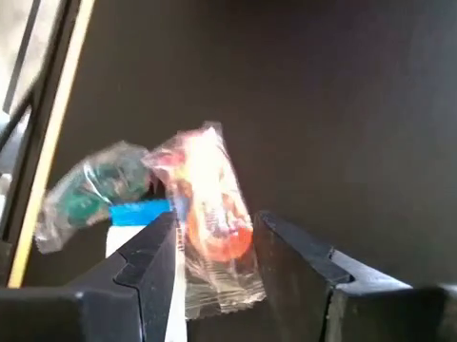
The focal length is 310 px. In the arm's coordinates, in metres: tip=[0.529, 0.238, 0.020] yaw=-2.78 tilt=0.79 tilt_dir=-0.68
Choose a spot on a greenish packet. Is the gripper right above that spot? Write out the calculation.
Greenish packet: at (91, 190)
Going straight down, the gripper lands at: (223, 225)
Offset right in the picture ≈ -0.060 m
Offset up in the picture ≈ 0.019 m
Picture right, in the arm's axes = (cos(yaw), sin(yaw)) = (cos(-2.78), sin(-2.78)) = (-0.935, -0.354)
Picture up, in the arm's axes = (-sin(yaw), cos(yaw)) = (0.354, -0.935)
Move = offset right × picture right + offset up × picture up = -0.060 × (-0.935, -0.354) + 0.019 × (0.354, -0.935) = (0.063, 0.003) m
New position = tip + move = (0.529, 0.238) + (0.063, 0.003) = (0.592, 0.241) m
Length of the move = √(0.063² + 0.003²) = 0.063 m
Lined up (within 0.02 m)? 0.063 ≥ 0.02, so no
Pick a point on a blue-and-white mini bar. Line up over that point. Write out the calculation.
Blue-and-white mini bar: at (139, 214)
Going straight down, the gripper lands at: (223, 225)
Offset right in the picture ≈ -0.036 m
Offset up in the picture ≈ 0.006 m
Picture right, in the arm's axes = (cos(yaw), sin(yaw)) = (cos(-2.78), sin(-2.78)) = (-0.935, -0.354)
Picture up, in the arm's axes = (-sin(yaw), cos(yaw)) = (0.354, -0.935)
Move = offset right × picture right + offset up × picture up = -0.036 × (-0.935, -0.354) + 0.006 × (0.354, -0.935) = (0.036, 0.007) m
New position = tip + move = (0.529, 0.238) + (0.036, 0.007) = (0.565, 0.245) m
Length of the move = √(0.036² + 0.007²) = 0.037 m
Lined up before moving (within 0.02 m)? 0.037 ≥ 0.02, so no
